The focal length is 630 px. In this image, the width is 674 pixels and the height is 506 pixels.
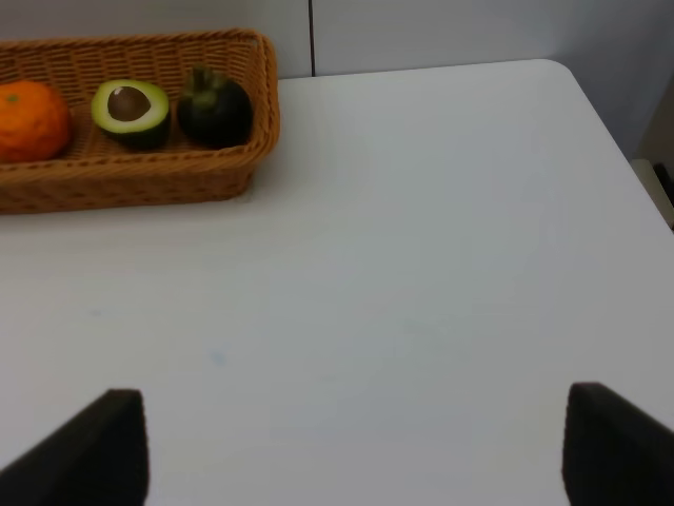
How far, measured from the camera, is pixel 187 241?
0.52 metres

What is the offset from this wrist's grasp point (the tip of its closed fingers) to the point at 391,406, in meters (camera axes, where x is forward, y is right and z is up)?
(0.291, 0.031, -0.066)

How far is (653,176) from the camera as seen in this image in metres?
0.78

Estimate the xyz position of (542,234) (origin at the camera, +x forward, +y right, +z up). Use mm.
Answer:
(510, 165, 17)

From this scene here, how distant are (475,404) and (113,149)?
38.2 centimetres

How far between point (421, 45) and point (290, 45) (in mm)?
136

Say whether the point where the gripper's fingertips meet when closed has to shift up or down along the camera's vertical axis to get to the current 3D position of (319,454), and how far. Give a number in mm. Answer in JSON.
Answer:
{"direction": "down", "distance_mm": 91}

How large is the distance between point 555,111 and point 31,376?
510mm

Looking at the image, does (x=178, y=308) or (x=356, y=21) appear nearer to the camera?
(x=178, y=308)

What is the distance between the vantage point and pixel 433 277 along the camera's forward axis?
1.583 ft

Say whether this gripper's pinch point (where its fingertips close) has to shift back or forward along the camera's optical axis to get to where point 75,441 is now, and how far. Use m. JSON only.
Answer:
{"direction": "back", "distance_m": 0.024}

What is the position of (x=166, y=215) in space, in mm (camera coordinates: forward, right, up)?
(537, -143, 34)

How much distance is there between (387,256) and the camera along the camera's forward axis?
0.50m

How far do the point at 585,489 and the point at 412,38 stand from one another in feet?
1.99

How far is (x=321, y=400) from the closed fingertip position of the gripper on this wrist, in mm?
302

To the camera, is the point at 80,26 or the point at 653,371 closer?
the point at 653,371

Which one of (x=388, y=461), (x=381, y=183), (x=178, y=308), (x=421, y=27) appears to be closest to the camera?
(x=388, y=461)

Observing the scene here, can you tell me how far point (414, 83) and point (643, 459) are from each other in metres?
0.61

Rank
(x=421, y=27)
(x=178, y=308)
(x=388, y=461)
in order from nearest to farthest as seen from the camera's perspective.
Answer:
(x=388, y=461), (x=178, y=308), (x=421, y=27)

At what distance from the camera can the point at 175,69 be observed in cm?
62.3

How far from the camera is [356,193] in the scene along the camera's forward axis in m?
0.55

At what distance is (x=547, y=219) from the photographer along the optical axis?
52.1 centimetres

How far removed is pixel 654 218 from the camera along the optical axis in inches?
20.44

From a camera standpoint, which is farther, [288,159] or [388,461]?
[288,159]

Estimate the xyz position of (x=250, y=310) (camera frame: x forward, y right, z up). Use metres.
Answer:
(0.466, -0.063, -0.040)

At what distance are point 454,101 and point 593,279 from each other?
0.25 m

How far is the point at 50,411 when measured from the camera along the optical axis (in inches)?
16.38
